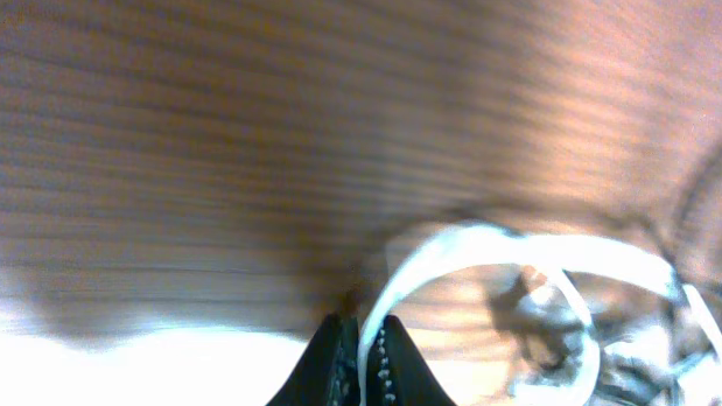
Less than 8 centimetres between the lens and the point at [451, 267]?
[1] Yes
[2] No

[2]

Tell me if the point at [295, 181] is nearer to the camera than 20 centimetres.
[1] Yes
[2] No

[1]

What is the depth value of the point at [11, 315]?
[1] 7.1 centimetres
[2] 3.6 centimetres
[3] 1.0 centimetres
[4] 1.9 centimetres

[1]

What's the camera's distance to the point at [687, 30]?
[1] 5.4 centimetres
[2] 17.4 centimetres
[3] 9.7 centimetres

[3]

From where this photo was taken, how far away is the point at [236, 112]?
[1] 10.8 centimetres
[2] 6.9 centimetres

[2]

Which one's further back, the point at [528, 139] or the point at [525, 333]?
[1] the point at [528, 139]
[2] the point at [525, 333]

[2]

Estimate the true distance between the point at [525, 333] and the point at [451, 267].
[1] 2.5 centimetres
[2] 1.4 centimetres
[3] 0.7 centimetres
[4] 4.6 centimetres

[4]

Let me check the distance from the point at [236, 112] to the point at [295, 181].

1.8 centimetres.

